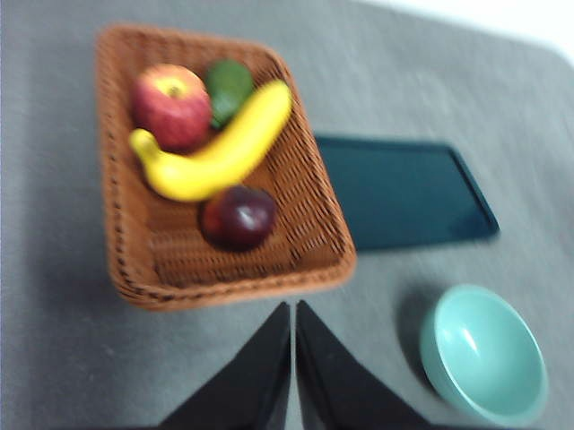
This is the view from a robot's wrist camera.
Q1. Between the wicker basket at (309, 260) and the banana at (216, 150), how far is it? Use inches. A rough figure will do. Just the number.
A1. 5

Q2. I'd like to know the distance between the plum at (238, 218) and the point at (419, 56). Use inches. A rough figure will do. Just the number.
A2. 22

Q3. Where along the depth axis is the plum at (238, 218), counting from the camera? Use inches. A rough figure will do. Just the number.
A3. 13

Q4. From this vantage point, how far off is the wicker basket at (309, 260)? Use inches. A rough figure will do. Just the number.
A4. 15

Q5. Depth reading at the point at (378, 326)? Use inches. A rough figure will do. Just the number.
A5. 16

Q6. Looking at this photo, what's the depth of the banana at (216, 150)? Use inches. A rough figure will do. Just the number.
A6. 15

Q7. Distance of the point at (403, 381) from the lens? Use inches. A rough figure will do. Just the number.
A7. 15

